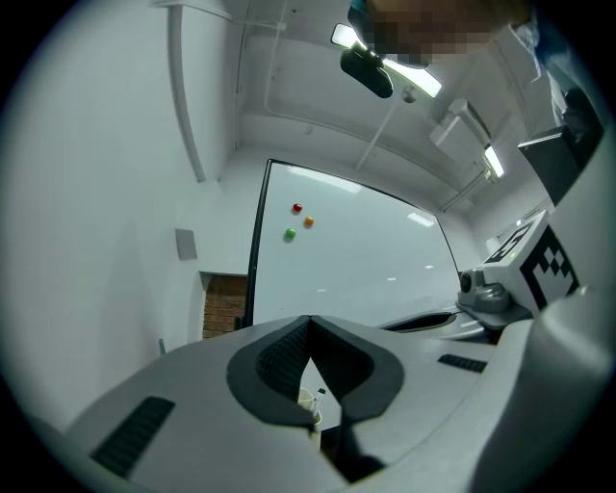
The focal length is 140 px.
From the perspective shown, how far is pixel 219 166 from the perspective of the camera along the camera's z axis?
121.5 cm

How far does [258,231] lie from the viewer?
38.1 cm

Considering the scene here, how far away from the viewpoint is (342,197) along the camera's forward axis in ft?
1.83

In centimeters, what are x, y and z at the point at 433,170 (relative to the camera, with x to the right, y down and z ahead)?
(227.5, -137.8, 197.9)

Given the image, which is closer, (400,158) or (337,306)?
(337,306)

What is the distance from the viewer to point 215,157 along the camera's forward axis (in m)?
1.07

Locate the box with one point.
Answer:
[307, 404]

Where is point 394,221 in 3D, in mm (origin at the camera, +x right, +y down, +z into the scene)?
(396, -114, 610)

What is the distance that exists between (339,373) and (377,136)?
221.9 centimetres

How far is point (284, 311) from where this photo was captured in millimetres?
316

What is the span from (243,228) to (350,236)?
941 millimetres

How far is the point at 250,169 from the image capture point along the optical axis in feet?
4.64

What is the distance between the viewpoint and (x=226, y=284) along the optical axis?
1.02 meters

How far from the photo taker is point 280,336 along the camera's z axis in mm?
72

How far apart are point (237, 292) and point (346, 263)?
0.94m

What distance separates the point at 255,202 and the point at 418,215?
127.2 cm

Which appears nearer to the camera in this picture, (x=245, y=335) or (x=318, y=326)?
(x=245, y=335)

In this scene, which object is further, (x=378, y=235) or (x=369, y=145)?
(x=369, y=145)
